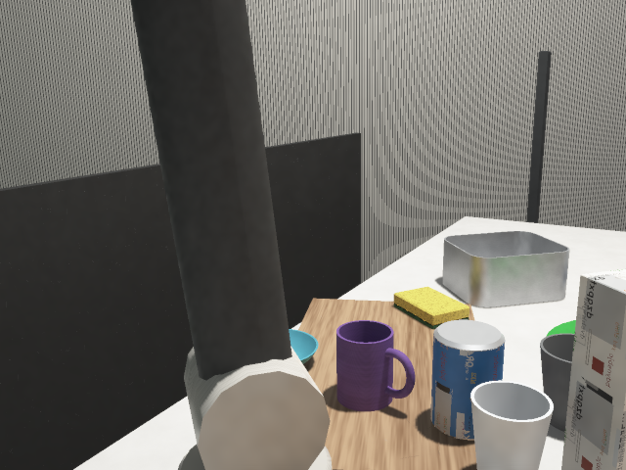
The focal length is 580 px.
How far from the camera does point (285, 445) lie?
1.527 feet

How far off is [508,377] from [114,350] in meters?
0.688

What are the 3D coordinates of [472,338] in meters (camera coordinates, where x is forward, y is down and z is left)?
(0.596, 0.107, -0.166)

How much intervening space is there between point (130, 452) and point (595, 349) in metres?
0.467

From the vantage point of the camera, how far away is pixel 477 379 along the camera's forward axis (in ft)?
1.918

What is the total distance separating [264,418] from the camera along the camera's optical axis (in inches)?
17.89

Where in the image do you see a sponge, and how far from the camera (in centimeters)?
(430,306), 91.3 centimeters

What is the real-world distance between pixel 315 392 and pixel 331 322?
463 millimetres

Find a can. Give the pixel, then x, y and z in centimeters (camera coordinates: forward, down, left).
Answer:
[461, 371], at (58.6, 14.0, -15.1)

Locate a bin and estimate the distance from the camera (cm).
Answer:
[505, 272], 96.2 cm

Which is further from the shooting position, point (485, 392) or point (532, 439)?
point (485, 392)

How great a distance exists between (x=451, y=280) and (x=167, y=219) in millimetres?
554

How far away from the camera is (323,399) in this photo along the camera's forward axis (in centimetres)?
46.6

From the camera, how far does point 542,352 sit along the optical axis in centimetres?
62.4

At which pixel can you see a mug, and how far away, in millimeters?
(369, 366), 653 millimeters

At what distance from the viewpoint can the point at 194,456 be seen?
1.760ft

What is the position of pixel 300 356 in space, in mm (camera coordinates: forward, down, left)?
(797, 168, 17)

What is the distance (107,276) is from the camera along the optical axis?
1.021 meters

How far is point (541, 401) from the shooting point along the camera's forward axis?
1.736ft

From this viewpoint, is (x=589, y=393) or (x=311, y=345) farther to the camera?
(x=311, y=345)
